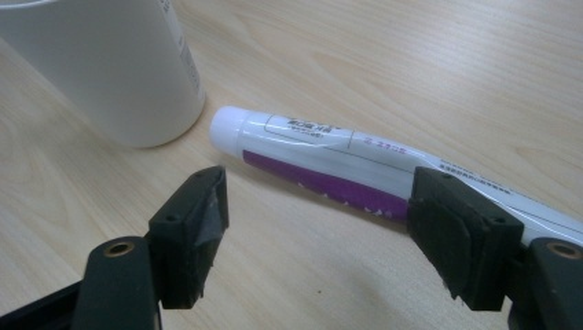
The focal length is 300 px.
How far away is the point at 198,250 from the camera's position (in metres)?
0.07

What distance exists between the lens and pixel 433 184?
86 mm

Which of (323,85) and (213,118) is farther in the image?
(323,85)

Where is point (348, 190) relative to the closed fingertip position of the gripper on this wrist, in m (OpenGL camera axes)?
(0.020, -0.006, -0.038)

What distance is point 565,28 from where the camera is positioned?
0.22 meters

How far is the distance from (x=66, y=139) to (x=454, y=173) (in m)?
0.23

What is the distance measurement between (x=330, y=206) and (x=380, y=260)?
3.6 cm

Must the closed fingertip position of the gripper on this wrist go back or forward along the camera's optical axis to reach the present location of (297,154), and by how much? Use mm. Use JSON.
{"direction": "forward", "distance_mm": 39}

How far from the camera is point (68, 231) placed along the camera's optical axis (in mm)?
166

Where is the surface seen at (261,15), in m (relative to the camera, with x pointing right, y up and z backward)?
(-0.025, 0.127, -0.254)

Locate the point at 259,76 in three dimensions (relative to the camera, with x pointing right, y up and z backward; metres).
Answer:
(-0.023, 0.064, -0.217)

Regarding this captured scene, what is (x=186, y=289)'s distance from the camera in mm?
69

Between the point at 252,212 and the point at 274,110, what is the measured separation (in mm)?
73

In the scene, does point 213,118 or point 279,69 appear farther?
point 279,69

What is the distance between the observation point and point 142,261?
0.201ft

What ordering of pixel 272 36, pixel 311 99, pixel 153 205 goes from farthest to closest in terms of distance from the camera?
pixel 272 36 → pixel 311 99 → pixel 153 205

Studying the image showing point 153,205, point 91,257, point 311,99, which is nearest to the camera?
point 91,257

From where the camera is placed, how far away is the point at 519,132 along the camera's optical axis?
178 millimetres

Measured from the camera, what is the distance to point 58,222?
169 mm

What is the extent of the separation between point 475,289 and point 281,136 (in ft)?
0.35

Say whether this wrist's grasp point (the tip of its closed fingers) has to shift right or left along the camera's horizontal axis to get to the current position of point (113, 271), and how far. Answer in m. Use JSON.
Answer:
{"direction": "left", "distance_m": 0.044}

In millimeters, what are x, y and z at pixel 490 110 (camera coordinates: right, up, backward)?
(126, 34, -188)

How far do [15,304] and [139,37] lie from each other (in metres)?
0.14

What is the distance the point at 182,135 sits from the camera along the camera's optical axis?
0.19 m

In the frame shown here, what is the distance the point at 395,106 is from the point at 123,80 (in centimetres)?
15.8

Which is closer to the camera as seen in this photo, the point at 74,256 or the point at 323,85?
the point at 74,256

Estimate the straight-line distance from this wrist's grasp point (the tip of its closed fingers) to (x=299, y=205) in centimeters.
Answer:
5.4
